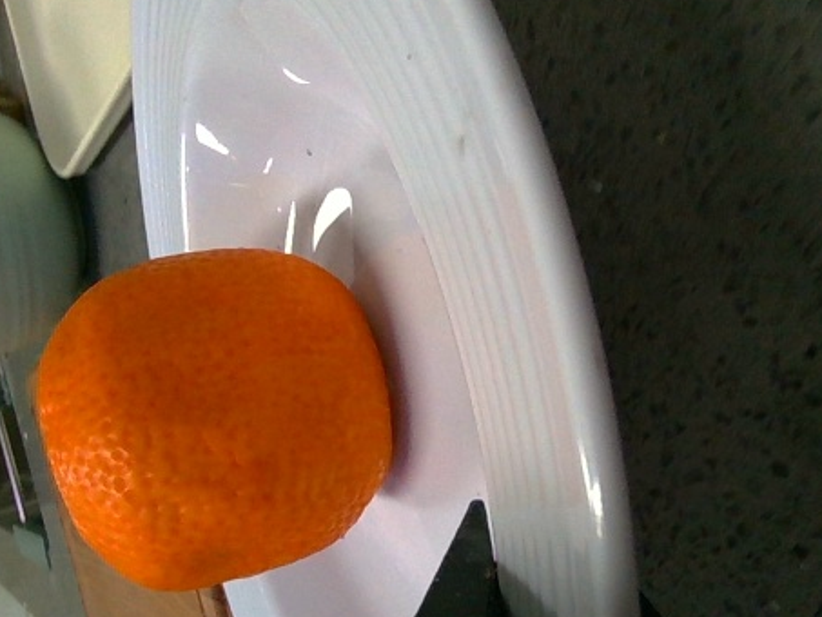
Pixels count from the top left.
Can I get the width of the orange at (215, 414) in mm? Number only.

65

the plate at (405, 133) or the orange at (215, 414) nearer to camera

plate

